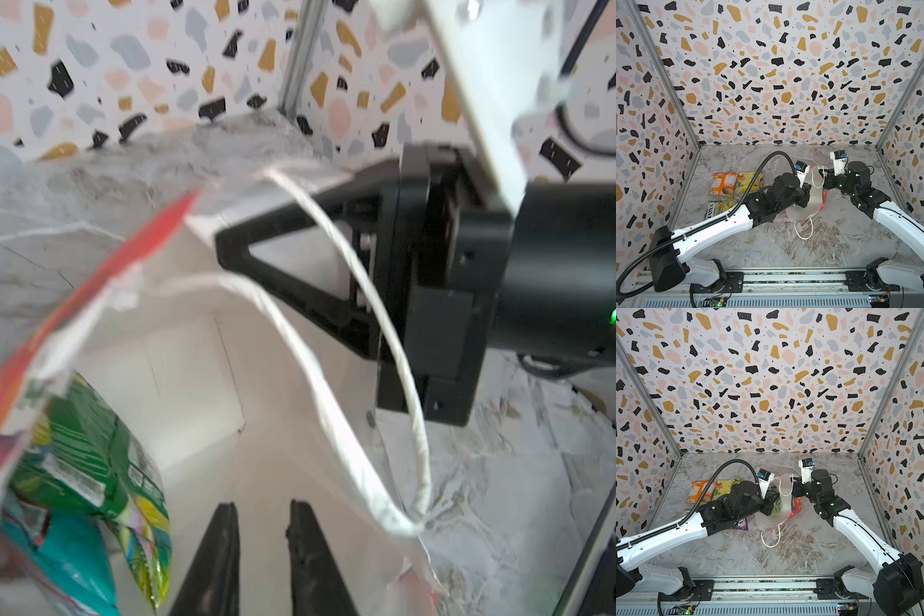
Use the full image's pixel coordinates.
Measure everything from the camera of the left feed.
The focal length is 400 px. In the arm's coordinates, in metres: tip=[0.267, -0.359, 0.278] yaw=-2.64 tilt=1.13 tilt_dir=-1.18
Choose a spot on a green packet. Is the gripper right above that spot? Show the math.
Green packet: pixel (86, 456)
Where the gripper would land: (182, 601)
Offset right in the picture ≈ -0.072 m
Offset up in the picture ≈ 0.064 m
Picture right, in the arm's axes = (cos(yaw), sin(yaw)) = (cos(-2.64), sin(-2.64)) = (-0.877, -0.481)
Picture up, in the arm's axes = (-sin(yaw), cos(yaw)) = (0.481, -0.877)
Move = offset right × picture right + offset up × picture up = -0.072 × (-0.877, -0.481) + 0.064 × (0.481, -0.877) = (0.094, -0.021) m
New position = tip + move = (0.267, -0.359) + (0.094, -0.021) = (0.361, -0.380) m
Distance to move = √(0.094² + (-0.021)²) = 0.096 m
Lined up (within 0.02 m)? 0.096 ≥ 0.02, so no
